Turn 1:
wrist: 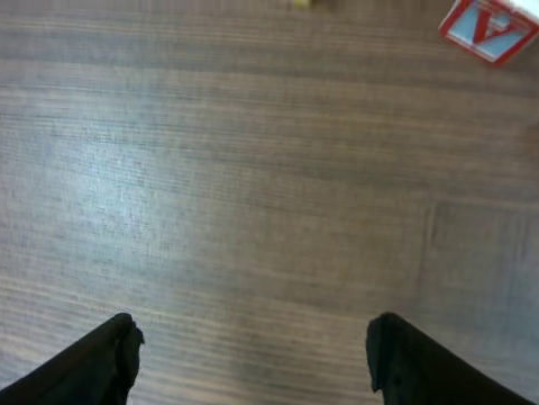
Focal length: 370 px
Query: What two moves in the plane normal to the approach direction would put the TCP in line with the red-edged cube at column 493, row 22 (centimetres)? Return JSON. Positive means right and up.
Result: {"right_cm": 8.8, "up_cm": 7.3}
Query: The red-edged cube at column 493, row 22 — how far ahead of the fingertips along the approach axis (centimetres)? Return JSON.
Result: {"value_cm": 7.9}
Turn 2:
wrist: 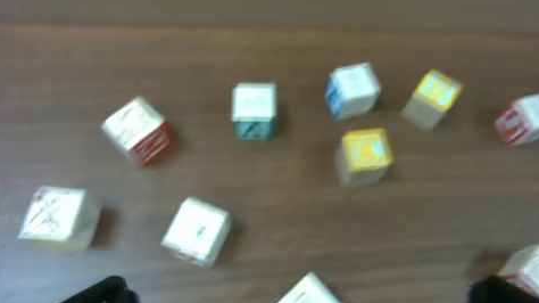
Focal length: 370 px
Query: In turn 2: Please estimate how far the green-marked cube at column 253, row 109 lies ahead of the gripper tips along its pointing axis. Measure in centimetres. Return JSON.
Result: {"value_cm": 19.4}
